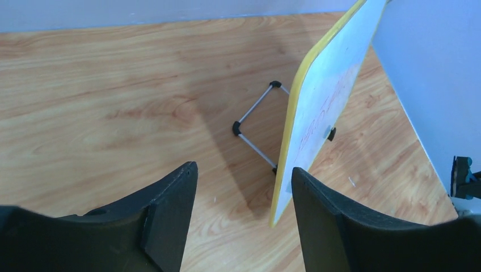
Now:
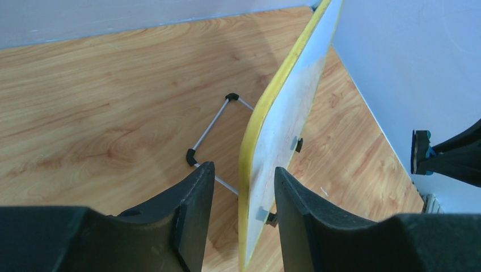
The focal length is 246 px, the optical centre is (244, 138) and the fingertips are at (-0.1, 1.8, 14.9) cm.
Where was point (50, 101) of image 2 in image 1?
[137, 68]
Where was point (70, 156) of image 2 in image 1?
[146, 111]
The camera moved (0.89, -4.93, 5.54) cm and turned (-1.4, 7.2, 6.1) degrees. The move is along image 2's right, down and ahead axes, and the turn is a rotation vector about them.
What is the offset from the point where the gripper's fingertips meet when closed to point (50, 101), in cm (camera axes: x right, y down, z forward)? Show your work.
In image 1: (137, 68)
Lens distortion: small
With the camera's turn undone = (137, 68) rotated by (1.4, -7.2, -6.1) degrees = (89, 71)
Parallax in x = 89 - 50 = 39 px
Pixels from centre = 89 - 244 = -155 px
Depth = (focal length * move right - pixels from centre * move ahead) / parallax = (246 * 0.89 - (-155) * 5.54) / 39 = (218.94 - (-858.7)) / 39 = 1077.64 / 39 = 27.6 cm
Right of the camera ~ -22.2 cm
Down from the camera ~ -4.2 cm
From the fingertips = (right, down, depth) - fingertips = (-22.2, -4.2, 27.6) - (-0.1, 1.8, 14.9) = (-22.1, -6.0, 12.7) cm
Between the fingers? no
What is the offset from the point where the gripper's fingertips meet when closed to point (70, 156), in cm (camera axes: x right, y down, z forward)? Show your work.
In image 1: (146, 111)
Lens distortion: small
With the camera's turn undone = (146, 111) rotated by (1.4, -7.2, -6.1) degrees = (105, 116)
Parallax in y = 116 - 156 = -40 px
Pixels from centre = 116 - 138 = -22 px
Depth = (focal length * move down - pixels from centre * move ahead) / parallax = (246 * (-4.93) - (-22) * 5.54) / (-40) = (-1212.78 - (-121.88)) / (-40) = -1090.9 / (-40) = 27.3 cm
Right of the camera ~ -19.7 cm
Down from the camera ~ 2.0 cm
From the fingertips = (right, down, depth) - fingertips = (-19.7, 2.0, 27.3) - (-0.1, 1.8, 14.9) = (-19.6, 0.2, 12.4) cm
Between the fingers? no
